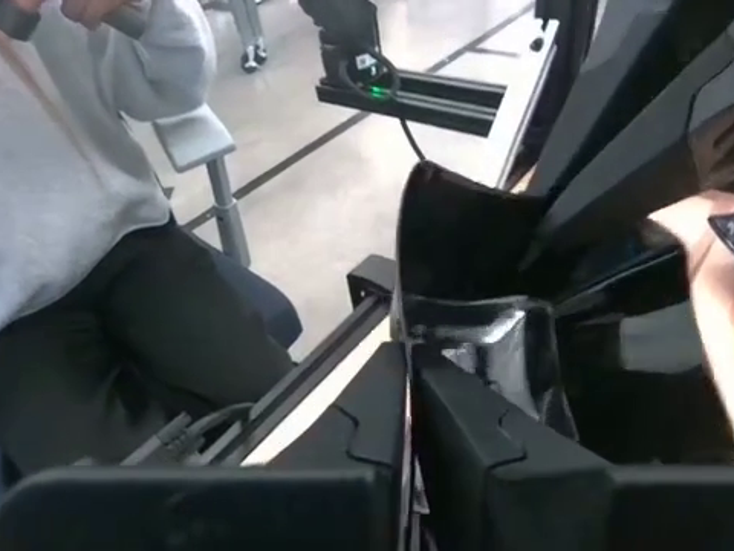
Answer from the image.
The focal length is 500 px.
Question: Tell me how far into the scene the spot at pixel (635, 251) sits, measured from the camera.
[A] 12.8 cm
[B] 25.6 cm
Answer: [A]

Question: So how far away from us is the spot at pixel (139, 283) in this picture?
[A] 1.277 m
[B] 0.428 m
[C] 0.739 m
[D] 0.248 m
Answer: [C]

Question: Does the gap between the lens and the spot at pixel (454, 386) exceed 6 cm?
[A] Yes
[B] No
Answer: [A]

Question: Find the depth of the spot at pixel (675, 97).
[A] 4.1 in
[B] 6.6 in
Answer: [A]

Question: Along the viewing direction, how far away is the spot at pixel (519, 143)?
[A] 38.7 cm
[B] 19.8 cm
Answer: [A]

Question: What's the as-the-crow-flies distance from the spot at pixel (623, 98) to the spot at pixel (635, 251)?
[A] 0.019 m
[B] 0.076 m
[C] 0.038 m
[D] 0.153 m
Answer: [C]

